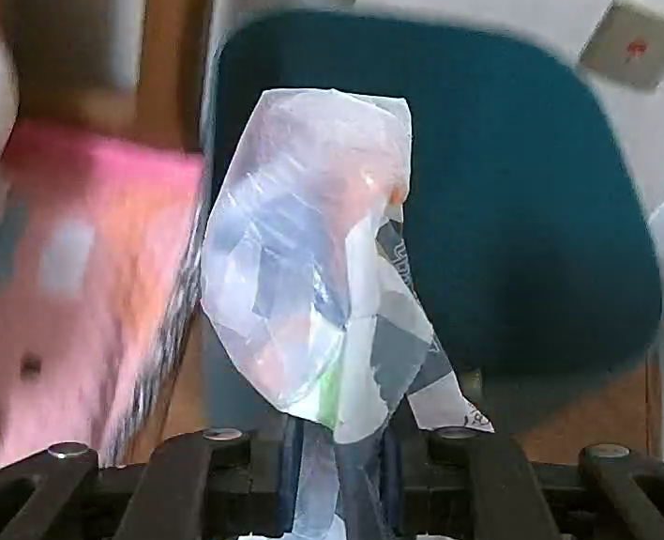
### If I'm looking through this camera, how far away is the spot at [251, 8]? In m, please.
Depth: 0.613 m.

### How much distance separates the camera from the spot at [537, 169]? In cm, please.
That's 40.9 cm.

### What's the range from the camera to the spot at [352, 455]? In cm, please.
Its depth is about 10.7 cm.

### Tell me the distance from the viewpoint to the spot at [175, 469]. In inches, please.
That's 3.5 in.

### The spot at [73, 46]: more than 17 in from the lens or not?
Yep

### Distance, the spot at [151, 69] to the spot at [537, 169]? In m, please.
Looks like 0.325 m.

